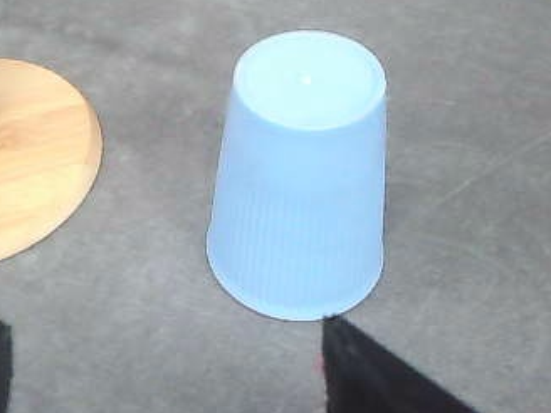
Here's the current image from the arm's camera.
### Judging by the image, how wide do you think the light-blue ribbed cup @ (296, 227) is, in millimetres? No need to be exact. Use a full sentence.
From the image, the width of the light-blue ribbed cup @ (296, 227) is estimated at 66 mm.

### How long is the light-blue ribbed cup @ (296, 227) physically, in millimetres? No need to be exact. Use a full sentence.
At its longest, the light-blue ribbed cup @ (296, 227) measures roughly 126 mm.

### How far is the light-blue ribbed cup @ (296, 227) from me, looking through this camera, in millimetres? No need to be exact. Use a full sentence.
The estimated depth of the light-blue ribbed cup @ (296, 227) from the camera is 300 mm.

